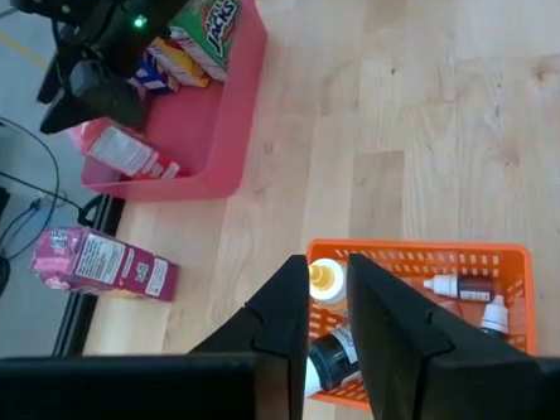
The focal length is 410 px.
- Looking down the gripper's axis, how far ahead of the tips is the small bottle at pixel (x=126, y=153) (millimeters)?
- 308 mm
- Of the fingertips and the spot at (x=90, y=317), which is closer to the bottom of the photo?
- the spot at (x=90, y=317)
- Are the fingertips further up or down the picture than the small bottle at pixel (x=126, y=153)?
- down
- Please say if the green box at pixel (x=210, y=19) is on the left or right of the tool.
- left
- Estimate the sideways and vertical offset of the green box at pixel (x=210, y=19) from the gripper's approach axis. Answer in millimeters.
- 94 mm left, then 86 mm up
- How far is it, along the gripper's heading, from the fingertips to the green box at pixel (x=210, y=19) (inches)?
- 15.0 in
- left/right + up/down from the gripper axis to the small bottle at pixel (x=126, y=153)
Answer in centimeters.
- 17.3 cm left, then 4.4 cm down
